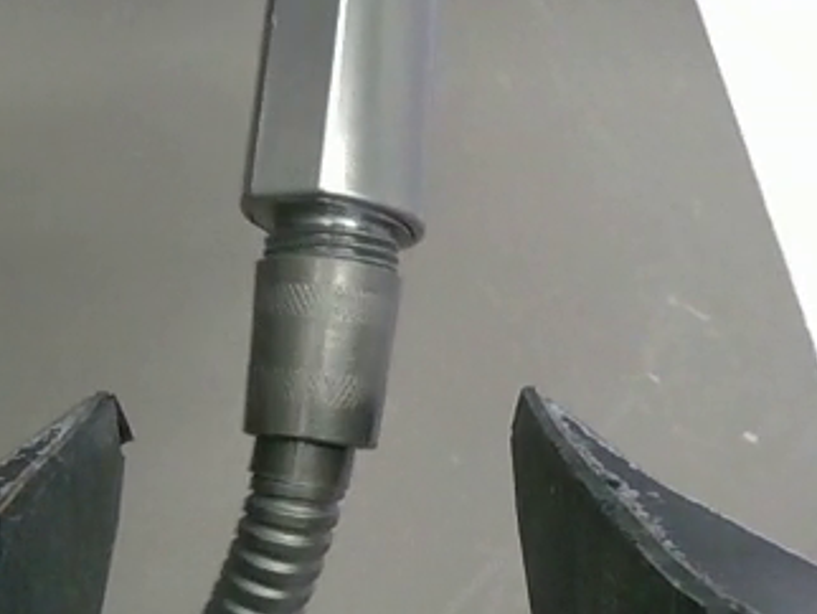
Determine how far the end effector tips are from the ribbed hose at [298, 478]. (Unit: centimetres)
1.3

